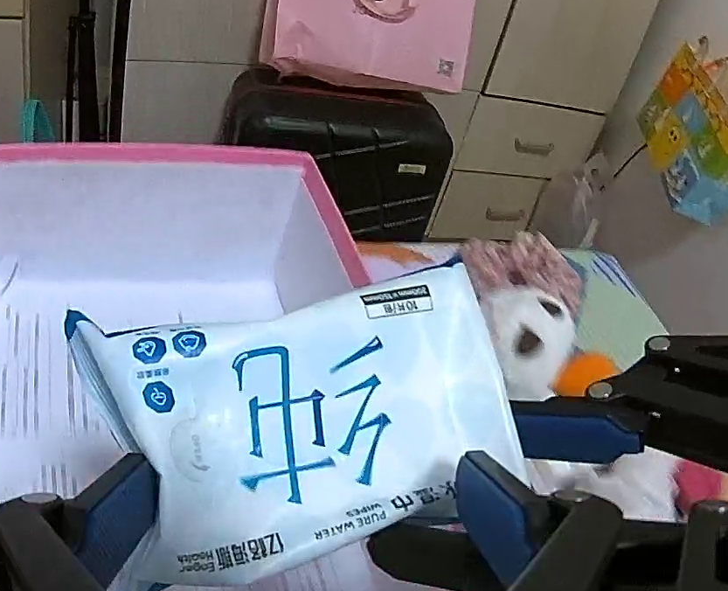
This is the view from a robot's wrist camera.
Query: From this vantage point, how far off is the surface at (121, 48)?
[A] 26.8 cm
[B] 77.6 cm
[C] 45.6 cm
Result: [B]
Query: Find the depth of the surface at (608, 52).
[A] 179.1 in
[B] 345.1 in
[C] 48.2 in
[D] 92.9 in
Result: [C]
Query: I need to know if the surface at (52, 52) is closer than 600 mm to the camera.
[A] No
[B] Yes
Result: [A]
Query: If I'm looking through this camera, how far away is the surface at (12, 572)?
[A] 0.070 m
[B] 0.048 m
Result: [A]
